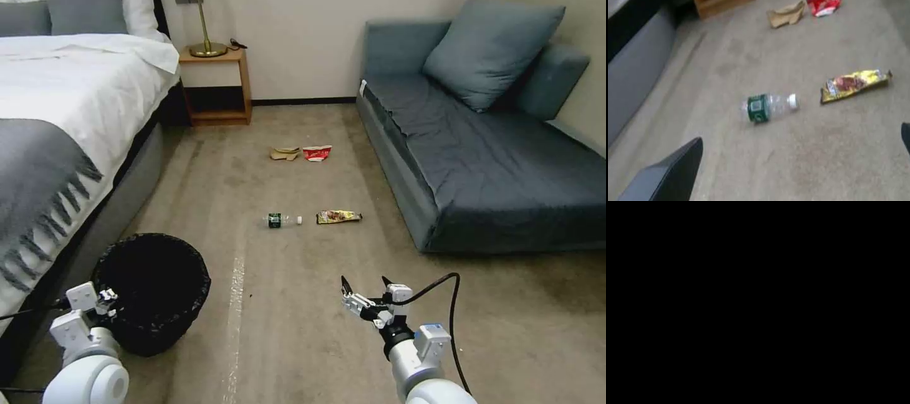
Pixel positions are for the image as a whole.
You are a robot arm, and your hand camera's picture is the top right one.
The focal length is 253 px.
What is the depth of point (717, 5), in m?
1.661
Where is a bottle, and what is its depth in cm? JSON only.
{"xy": [770, 107], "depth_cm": 76.4}
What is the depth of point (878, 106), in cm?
66.8
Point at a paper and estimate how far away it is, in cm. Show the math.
Position in the image: (787, 13)
Edges: (769, 21), (803, 9)
Apparent size = √((803 − 769)² + (21 − 9)²) = 36 px
Actual size ≈ 17.1 cm
Depth = focal length × actual size / apparent size = 253 × 17.1 / 36 = 120.2 cm
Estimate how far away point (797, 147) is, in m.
0.663
